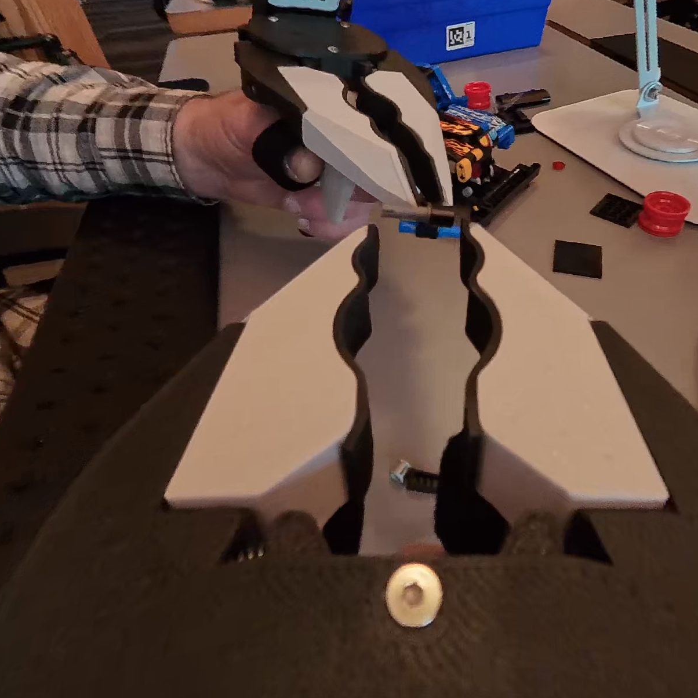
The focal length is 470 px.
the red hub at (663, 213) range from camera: 0.285 m
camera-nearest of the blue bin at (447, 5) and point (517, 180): Point (517, 180)
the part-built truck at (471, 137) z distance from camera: 0.315 m
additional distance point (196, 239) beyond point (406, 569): 0.286 m
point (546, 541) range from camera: 0.059 m
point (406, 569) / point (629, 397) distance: 0.046 m
